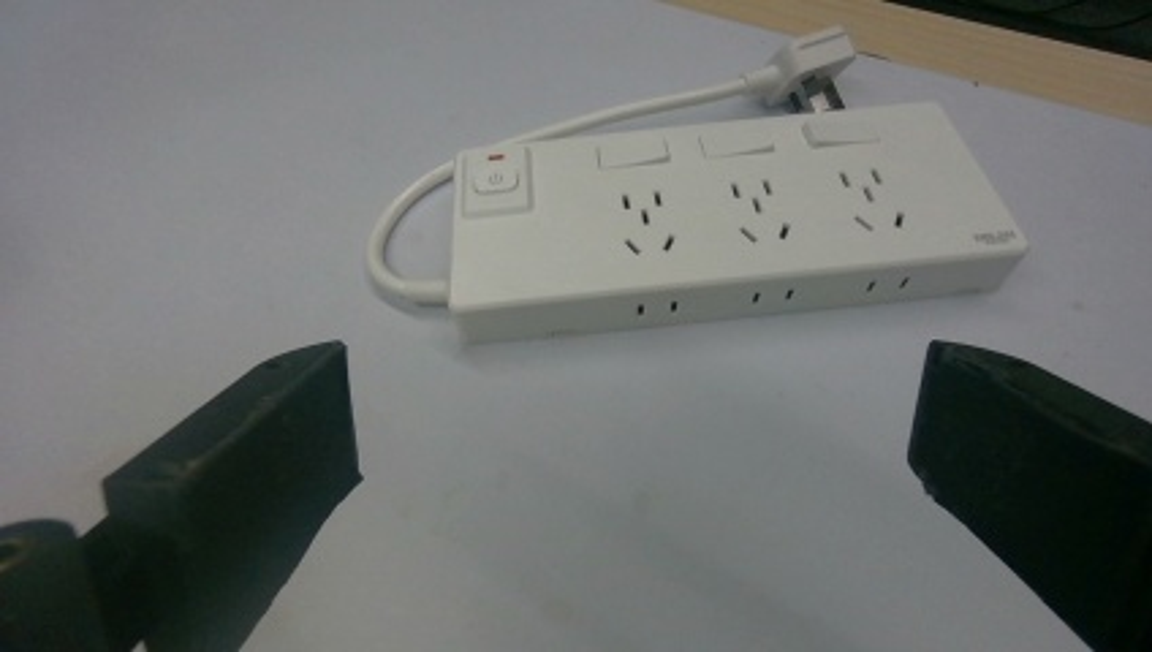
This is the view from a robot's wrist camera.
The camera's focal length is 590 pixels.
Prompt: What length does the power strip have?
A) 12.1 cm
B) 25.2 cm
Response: B

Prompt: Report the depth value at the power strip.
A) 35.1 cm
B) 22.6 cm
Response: B

